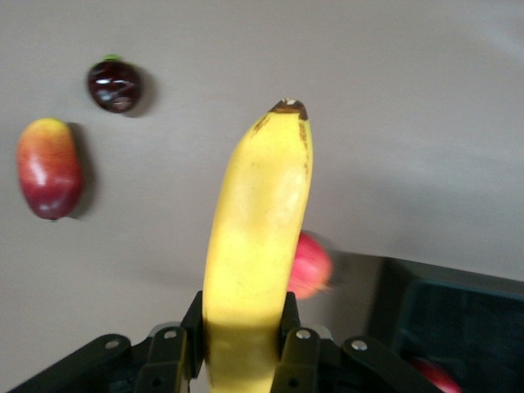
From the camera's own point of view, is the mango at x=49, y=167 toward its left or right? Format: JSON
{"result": "left"}
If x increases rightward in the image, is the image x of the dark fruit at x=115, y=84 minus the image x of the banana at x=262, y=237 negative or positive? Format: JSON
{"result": "negative"}
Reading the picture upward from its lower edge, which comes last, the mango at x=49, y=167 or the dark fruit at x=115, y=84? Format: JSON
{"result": "the dark fruit"}
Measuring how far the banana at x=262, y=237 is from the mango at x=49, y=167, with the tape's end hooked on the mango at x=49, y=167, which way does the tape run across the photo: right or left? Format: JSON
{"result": "right"}
